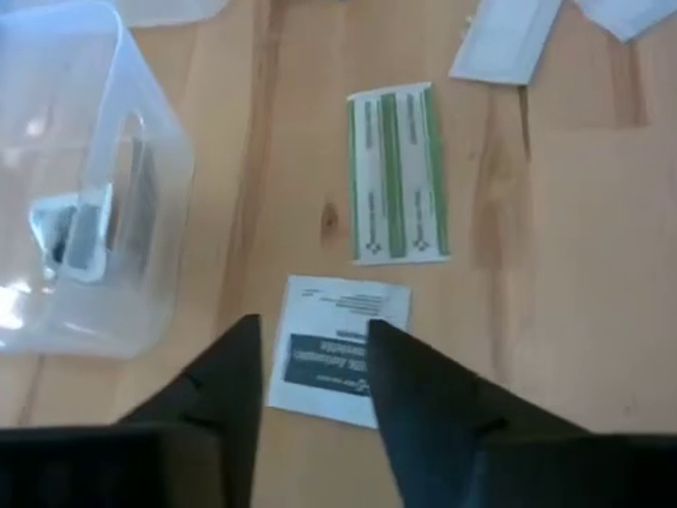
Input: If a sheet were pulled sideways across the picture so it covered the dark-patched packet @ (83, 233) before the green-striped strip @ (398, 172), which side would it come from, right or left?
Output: left
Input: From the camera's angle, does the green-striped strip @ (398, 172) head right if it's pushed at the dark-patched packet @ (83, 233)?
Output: no
